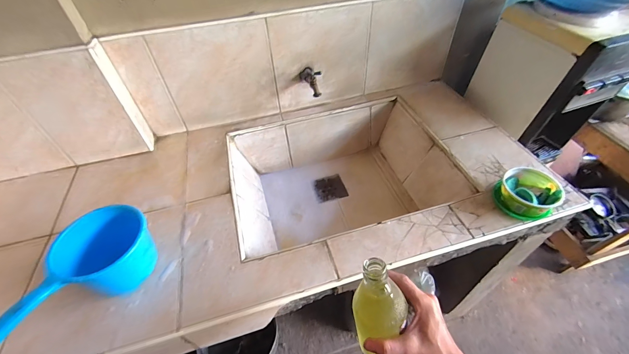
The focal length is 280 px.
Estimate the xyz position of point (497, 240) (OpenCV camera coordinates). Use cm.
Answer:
(44.6, 15.3, 68.1)

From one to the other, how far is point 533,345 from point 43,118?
1.968 metres

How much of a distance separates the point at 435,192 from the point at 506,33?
52.4 centimetres

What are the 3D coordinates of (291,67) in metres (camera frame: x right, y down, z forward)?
(-0.070, -0.337, 0.862)

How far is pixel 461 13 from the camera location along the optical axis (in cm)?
92.8

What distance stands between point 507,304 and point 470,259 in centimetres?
66.5

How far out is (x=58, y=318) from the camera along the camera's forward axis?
0.532 meters

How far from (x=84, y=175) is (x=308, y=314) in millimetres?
966

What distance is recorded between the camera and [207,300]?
21.32 inches

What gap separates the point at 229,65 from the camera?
2.625ft

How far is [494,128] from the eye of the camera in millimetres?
846

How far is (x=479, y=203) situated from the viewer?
664 millimetres

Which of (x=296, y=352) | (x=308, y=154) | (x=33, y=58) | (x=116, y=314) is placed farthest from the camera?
(x=296, y=352)

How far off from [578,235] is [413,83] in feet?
4.259

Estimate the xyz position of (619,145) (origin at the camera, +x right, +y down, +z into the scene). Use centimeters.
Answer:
(120.8, -12.4, 110.4)

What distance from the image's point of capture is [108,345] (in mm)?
497

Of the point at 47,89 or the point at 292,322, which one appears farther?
the point at 292,322

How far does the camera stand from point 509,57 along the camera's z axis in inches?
33.48

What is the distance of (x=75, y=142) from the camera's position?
2.594ft

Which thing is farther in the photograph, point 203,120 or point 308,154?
point 308,154

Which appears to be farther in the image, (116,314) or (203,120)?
(203,120)

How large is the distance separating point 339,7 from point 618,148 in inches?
48.65

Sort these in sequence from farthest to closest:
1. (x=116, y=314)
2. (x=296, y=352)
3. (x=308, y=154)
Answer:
(x=296, y=352) > (x=308, y=154) > (x=116, y=314)
